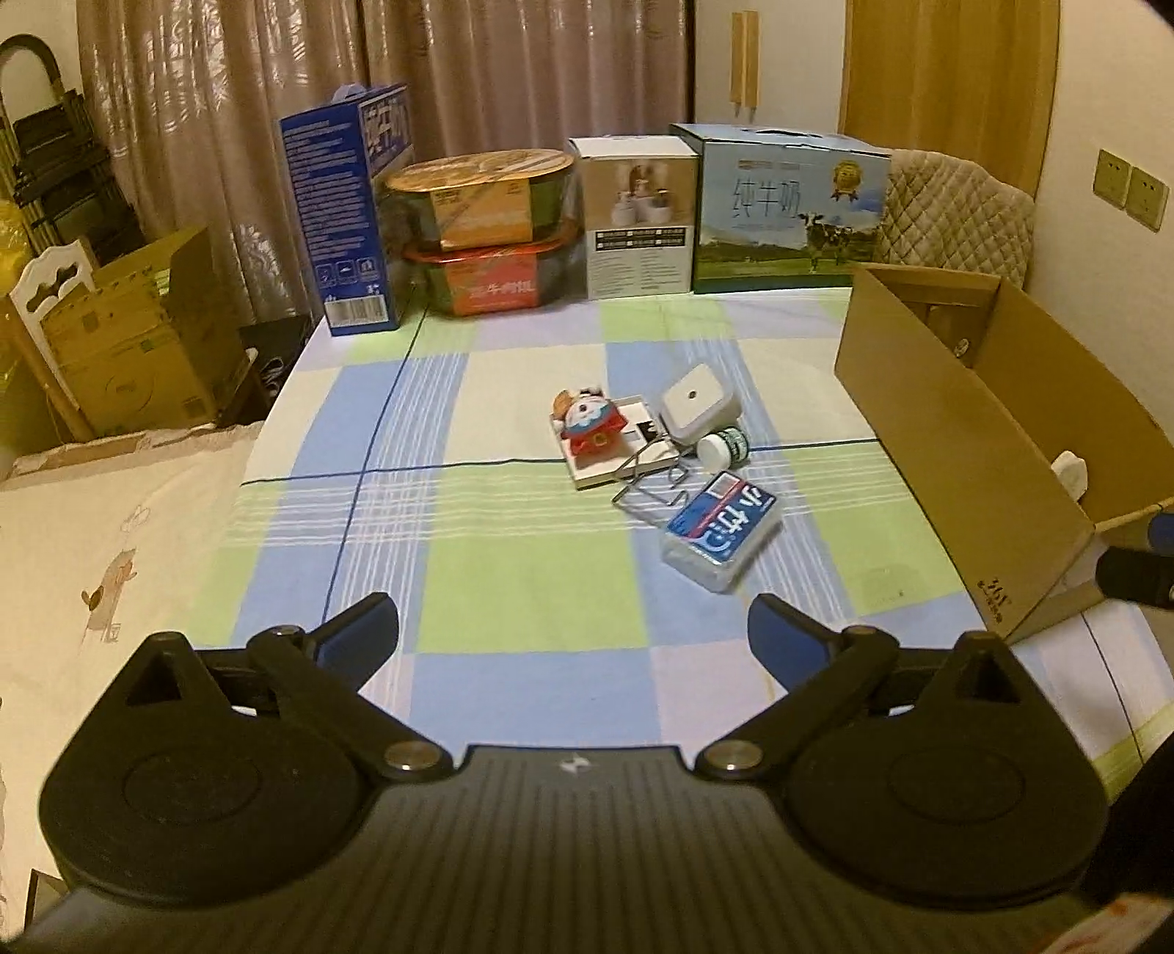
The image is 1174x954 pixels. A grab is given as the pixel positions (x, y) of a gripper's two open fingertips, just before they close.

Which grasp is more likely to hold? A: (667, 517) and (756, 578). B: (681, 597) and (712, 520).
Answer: A

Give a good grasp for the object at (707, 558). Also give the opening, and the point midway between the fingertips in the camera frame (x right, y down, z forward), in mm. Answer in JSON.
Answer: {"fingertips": [[673, 503], [771, 569]], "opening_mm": 89, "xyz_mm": [104, 49, 376]}

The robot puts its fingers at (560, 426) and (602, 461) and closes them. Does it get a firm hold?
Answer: Yes

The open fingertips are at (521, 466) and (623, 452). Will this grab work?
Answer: No

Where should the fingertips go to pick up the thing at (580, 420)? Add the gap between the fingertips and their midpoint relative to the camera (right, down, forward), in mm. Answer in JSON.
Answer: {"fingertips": [[553, 429], [641, 446]], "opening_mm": 74, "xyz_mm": [18, -23, 442]}

